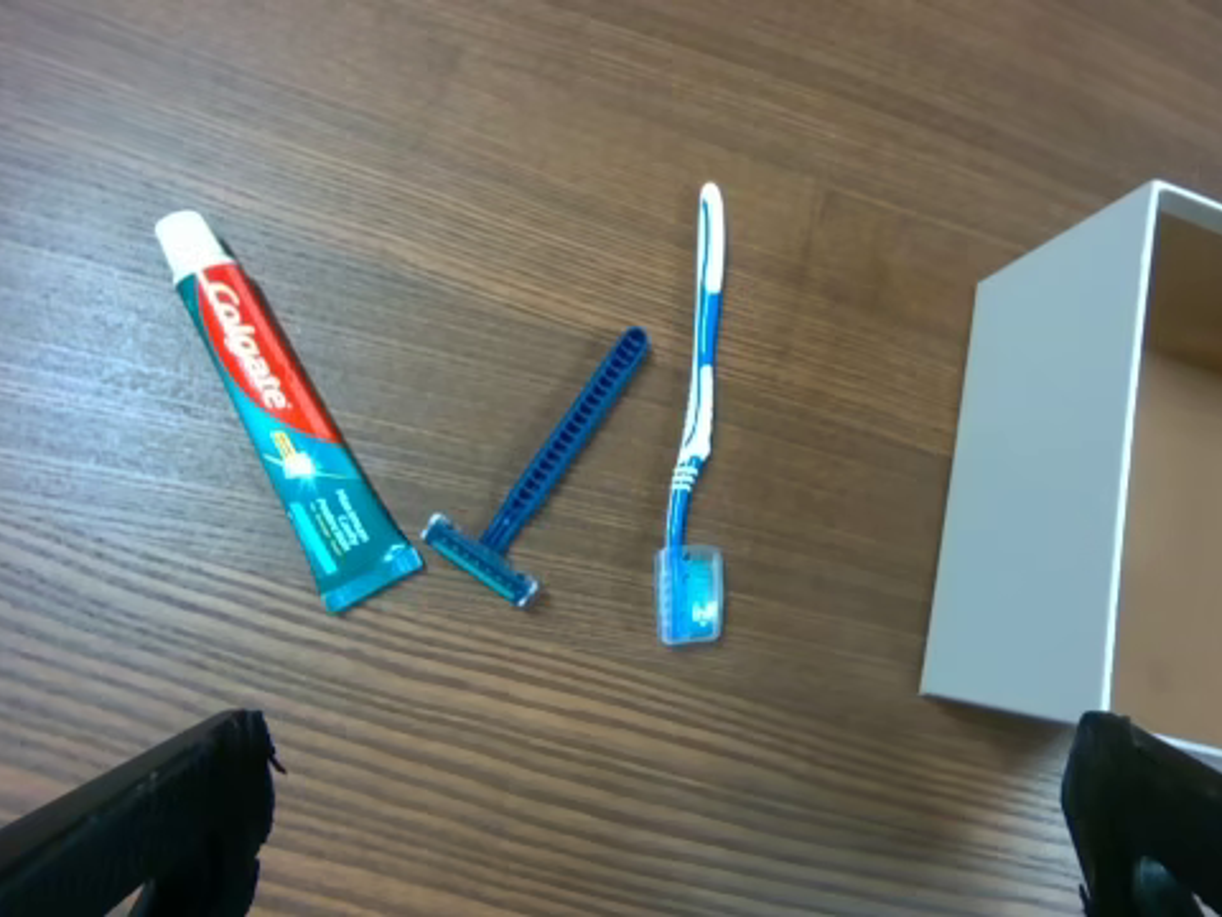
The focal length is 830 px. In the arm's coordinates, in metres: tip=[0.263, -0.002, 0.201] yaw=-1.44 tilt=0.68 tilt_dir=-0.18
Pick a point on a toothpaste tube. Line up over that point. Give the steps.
Toothpaste tube: at (357, 548)
Going straight down, the gripper lands at: (525, 657)
Error right in the image ≈ -0.060 m
Error up in the image ≈ 0.036 m
Image right, in the arm's axes = (cos(yaw), sin(yaw)) = (cos(-1.44), sin(-1.44)) = (0.130, -0.991)
Image up, in the arm's axes = (-sin(yaw), cos(yaw)) = (0.991, 0.130)
Move = error right * image right + error up * image up = -0.060 * (0.130, -0.991) + 0.036 * (0.991, 0.130) = (0.028, 0.064) m
New position = tip + move = (0.263, -0.002) + (0.028, 0.064) = (0.291, 0.062) m
Length of the move = sqrt(0.028^2 + 0.064^2) = 0.070 m
Lined up before the move (within 0.02 m)? 0.070 >= 0.02, so no
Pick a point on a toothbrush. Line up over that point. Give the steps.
Toothbrush: at (686, 564)
Going straight down, the gripper lands at: (525, 657)
Error right in the image ≈ 0.058 m
Error up in the image ≈ 0.035 m
Image right, in the arm's axes = (cos(yaw), sin(yaw)) = (cos(-1.44), sin(-1.44)) = (0.130, -0.991)
Image up, in the arm's axes = (-sin(yaw), cos(yaw)) = (0.991, 0.130)
Move = error right * image right + error up * image up = 0.058 * (0.130, -0.991) + 0.035 * (0.991, 0.130) = (0.042, -0.053) m
New position = tip + move = (0.263, -0.002) + (0.042, -0.053) = (0.305, -0.055) m
Length of the move = sqrt(0.042^2 + (-0.053)^2) = 0.068 m
Lined up before the move (within 0.02 m)? 0.068 >= 0.02, so no
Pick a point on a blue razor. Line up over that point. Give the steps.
Blue razor: at (472, 551)
Going straight down, the gripper lands at: (525, 657)
Error right in the image ≈ -0.021 m
Error up in the image ≈ 0.037 m
Image right, in the arm's axes = (cos(yaw), sin(yaw)) = (cos(-1.44), sin(-1.44)) = (0.130, -0.991)
Image up, in the arm's axes = (-sin(yaw), cos(yaw)) = (0.991, 0.130)
Move = error right * image right + error up * image up = -0.021 * (0.130, -0.991) + 0.037 * (0.991, 0.130) = (0.034, 0.026) m
New position = tip + move = (0.263, -0.002) + (0.034, 0.026) = (0.297, 0.024) m
Length of the move = sqrt(0.034^2 + 0.026^2) = 0.043 m
Lined up before the move (within 0.02 m)? 0.043 >= 0.02, so no
